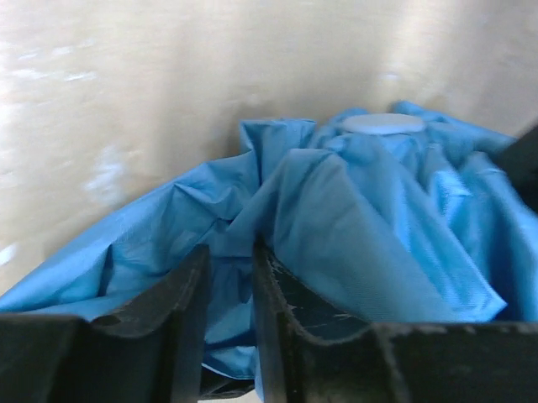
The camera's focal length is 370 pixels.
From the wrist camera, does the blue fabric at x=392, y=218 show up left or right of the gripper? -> To reach the blue fabric, the hand has to go right.
